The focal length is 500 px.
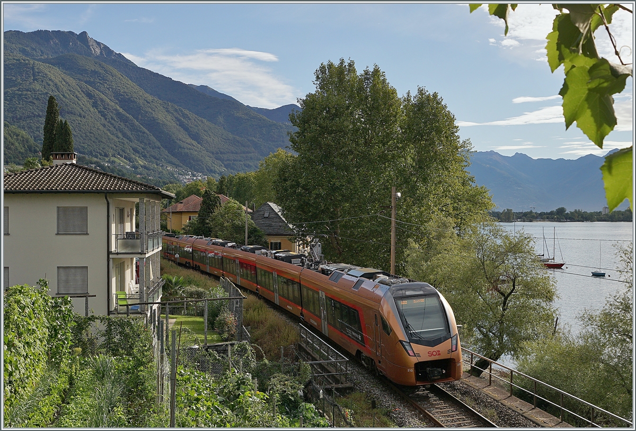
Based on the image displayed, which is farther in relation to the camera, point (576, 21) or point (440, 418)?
point (440, 418)

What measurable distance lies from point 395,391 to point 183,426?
8.18 m

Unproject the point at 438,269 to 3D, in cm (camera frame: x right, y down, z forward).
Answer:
(625, 283, 2577)

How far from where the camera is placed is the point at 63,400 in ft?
32.3

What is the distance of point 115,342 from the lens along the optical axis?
14172mm

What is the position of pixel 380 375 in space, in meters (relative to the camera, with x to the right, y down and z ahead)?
(1.93, 4.95, 15.35)

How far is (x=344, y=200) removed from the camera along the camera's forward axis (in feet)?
104

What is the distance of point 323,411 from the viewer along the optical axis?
11773 millimetres

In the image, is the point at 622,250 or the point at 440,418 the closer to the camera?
the point at 440,418

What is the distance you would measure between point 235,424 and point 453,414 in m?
6.44

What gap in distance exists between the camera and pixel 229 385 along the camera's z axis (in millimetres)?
10156

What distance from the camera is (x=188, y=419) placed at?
7.54m

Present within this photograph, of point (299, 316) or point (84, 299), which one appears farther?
point (299, 316)

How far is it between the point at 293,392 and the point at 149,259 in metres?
13.3

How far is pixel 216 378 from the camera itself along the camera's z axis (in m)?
13.0

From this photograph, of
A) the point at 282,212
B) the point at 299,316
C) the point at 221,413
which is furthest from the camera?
the point at 282,212

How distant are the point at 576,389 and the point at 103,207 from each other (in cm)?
1846

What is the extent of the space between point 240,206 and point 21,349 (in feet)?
148

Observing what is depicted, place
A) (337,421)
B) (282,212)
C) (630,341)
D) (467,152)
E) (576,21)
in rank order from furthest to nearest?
(467,152)
(282,212)
(630,341)
(337,421)
(576,21)

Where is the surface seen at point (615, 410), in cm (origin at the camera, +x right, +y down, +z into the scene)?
(956, 629, 1594)

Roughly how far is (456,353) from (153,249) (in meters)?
14.7

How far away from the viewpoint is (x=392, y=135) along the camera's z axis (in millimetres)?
33594

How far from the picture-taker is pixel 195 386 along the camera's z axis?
8.95 metres
